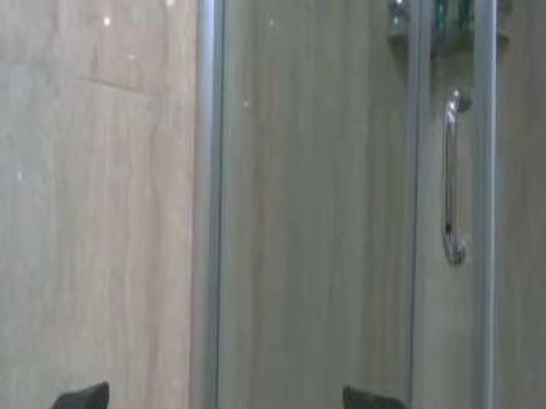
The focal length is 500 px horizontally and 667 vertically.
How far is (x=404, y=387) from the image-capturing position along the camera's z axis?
64.7 cm

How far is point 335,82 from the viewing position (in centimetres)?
74.0

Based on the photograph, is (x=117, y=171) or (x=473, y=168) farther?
(x=117, y=171)

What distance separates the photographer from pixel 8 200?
63.9cm

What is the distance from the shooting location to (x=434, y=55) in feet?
2.134

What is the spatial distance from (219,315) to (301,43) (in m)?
0.370

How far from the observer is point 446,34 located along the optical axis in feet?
2.125

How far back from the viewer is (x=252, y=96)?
845mm

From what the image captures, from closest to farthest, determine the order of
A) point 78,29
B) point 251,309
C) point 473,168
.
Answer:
point 473,168
point 78,29
point 251,309

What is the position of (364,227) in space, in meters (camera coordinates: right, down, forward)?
(0.122, 0.024, 0.696)

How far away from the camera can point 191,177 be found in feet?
2.907

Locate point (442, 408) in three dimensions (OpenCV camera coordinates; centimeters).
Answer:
(20.4, 18.8, 62.8)

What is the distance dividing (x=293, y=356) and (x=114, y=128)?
0.390 meters

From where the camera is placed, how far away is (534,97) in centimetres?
140.5

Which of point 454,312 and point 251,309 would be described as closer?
point 454,312

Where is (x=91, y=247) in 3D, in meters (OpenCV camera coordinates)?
(-0.281, 0.049, 0.733)

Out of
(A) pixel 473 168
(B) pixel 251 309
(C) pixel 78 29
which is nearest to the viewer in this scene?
(A) pixel 473 168

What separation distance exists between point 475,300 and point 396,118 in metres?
0.195

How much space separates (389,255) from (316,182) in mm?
141

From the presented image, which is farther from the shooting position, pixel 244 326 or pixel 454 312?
pixel 244 326

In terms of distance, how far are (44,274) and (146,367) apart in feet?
0.719

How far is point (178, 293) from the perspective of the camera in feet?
2.818

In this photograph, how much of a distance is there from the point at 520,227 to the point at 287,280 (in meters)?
0.895
